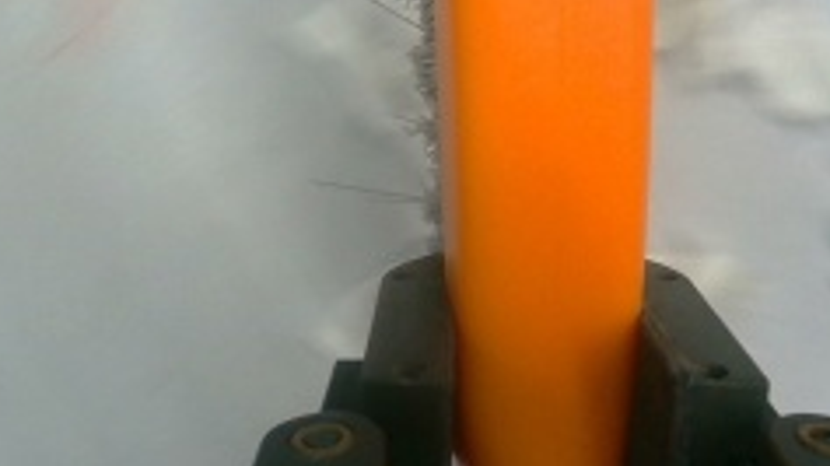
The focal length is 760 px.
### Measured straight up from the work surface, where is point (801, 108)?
0.000 m.

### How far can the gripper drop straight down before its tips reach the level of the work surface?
0.080 m.

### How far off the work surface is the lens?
0.192 m.

